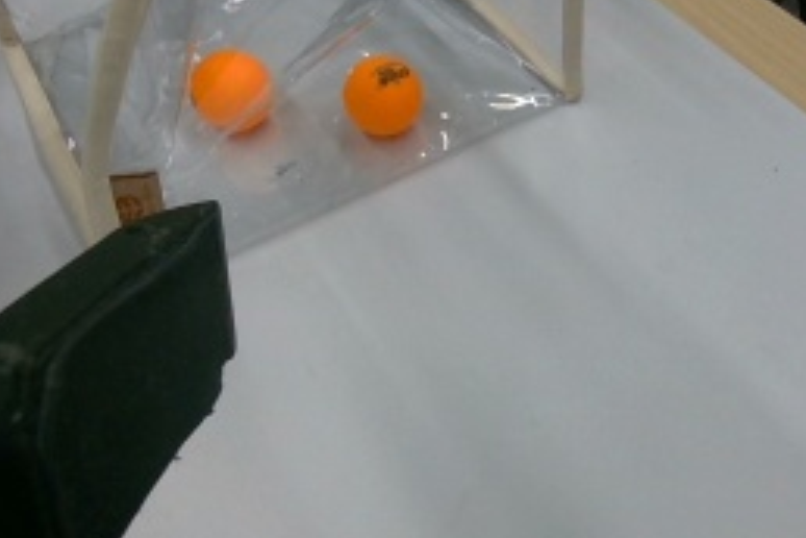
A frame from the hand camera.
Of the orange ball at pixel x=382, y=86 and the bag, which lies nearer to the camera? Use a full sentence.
Of the orange ball at pixel x=382, y=86 and the bag, the one in front from the camera's view is the orange ball.
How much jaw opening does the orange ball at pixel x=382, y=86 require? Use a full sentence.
The orange ball at pixel x=382, y=86 measures 4.0 centimeters across.
